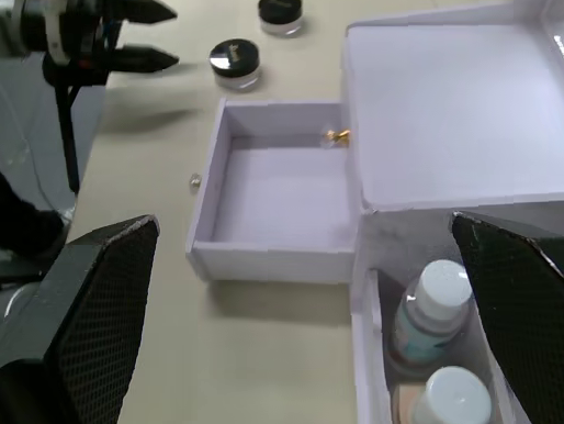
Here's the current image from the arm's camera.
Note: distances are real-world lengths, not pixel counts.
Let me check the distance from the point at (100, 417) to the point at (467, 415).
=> My estimate is 14.5cm.
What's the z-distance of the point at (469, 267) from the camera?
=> Roughly 9.9cm.
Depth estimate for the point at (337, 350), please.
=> It's 30.1cm away.
